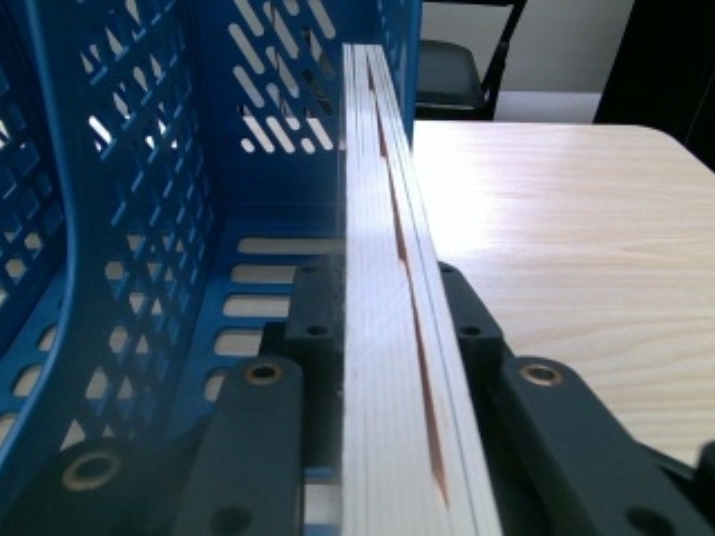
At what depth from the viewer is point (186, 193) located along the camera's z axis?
0.715ft

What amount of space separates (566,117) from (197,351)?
157.6 centimetres

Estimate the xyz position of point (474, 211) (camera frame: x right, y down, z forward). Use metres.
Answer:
(0.078, -0.038, 0.328)

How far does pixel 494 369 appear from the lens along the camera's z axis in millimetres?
78

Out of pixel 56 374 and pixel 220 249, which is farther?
pixel 220 249

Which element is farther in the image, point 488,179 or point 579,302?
point 488,179

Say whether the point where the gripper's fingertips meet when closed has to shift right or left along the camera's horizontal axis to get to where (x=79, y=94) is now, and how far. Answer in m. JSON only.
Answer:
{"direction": "left", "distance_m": 0.075}

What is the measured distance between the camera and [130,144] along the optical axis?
15.6cm

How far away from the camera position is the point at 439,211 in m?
0.33

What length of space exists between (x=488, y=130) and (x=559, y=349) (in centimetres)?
23.4

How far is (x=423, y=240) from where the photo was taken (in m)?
0.08

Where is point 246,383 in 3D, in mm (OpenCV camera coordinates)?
(-16, 16, 68)

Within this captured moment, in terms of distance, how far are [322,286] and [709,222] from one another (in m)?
0.34

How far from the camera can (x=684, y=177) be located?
0.38 meters

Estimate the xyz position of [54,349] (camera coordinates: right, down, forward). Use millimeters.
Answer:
(-75, 20, 115)

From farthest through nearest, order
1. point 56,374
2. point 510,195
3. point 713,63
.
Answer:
point 713,63 → point 510,195 → point 56,374

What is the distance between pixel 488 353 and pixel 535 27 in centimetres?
171.8

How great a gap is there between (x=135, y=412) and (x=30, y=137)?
15.5 centimetres

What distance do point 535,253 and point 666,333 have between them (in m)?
0.08

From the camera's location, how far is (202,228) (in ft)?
0.80

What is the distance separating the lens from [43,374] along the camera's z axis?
0.11 m

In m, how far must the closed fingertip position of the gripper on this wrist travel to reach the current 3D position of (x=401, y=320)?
0.04

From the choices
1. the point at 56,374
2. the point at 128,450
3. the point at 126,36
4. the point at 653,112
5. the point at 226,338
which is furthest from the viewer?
the point at 653,112

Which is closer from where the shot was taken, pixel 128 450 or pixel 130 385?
pixel 128 450

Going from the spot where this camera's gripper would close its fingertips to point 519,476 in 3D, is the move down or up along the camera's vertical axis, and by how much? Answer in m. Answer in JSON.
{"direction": "down", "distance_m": 0.021}

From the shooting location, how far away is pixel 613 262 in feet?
0.97

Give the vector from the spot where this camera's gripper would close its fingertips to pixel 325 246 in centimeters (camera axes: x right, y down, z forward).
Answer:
(-2.2, -1.9, 17.4)
